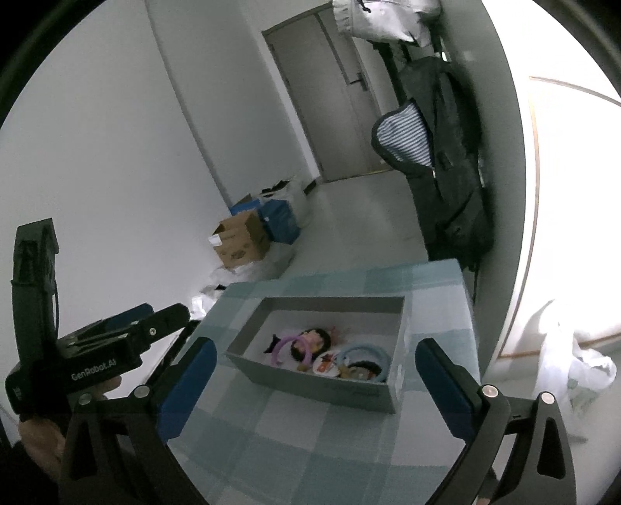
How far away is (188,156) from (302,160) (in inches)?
57.95

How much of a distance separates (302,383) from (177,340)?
109.5cm

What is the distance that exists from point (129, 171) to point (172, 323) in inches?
44.75

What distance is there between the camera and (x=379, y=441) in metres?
0.166

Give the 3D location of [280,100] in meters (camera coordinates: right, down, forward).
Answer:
(-0.376, -1.752, 2.017)

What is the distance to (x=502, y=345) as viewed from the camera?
1.269 ft

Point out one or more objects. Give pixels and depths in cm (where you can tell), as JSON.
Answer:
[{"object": "grey open-topped box", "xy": [311, 385], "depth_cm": 19.9}, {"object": "light blue ring", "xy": [363, 356]}, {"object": "lilac hoop", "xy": [291, 346]}]

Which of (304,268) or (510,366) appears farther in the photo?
(304,268)

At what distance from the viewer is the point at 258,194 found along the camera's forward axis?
1.717 meters

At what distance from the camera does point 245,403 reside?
246 millimetres

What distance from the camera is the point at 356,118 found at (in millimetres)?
2032

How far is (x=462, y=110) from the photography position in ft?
1.000

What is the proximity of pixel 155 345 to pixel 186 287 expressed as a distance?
13.55 inches

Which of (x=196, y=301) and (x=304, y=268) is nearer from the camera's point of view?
(x=196, y=301)

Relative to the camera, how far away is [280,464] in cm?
17.1

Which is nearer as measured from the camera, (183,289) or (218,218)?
(183,289)

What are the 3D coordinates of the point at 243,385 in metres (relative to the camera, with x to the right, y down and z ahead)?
(-0.094, 0.148, 0.270)

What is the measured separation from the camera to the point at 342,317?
0.273m
